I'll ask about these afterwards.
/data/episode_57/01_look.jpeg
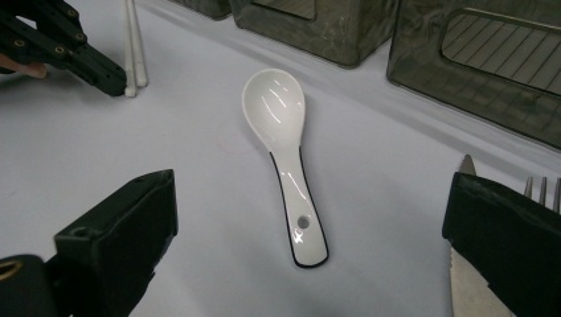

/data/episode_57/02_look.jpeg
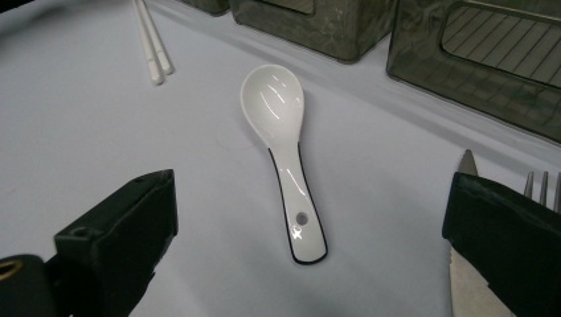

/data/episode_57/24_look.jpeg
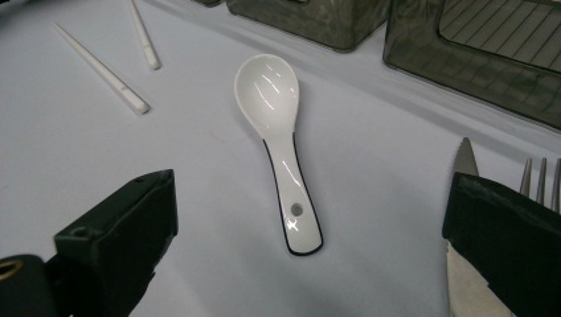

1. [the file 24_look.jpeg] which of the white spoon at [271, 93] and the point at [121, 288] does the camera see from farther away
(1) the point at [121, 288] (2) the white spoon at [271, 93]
2
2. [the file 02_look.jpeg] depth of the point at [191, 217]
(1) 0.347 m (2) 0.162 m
2
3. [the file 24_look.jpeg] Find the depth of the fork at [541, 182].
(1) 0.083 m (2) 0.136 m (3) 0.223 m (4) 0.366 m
2
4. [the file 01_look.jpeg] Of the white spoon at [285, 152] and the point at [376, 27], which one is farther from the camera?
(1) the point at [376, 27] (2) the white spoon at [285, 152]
1
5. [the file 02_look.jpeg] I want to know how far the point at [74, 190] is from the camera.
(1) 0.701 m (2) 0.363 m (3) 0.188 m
3
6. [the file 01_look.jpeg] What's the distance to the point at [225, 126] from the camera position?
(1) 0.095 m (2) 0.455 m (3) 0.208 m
3
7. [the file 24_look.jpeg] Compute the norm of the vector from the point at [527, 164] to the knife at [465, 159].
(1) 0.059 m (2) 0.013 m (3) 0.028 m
3
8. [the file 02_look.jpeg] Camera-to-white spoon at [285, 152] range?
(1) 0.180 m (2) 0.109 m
1
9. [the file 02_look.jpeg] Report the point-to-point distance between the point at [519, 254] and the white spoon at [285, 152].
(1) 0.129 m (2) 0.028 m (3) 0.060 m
1
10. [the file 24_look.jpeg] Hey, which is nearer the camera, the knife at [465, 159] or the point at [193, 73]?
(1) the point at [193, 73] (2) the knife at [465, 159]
2
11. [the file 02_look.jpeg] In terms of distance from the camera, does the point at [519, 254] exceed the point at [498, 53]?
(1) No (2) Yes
1
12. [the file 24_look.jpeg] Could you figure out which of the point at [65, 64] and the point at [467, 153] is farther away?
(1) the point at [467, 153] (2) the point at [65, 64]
2
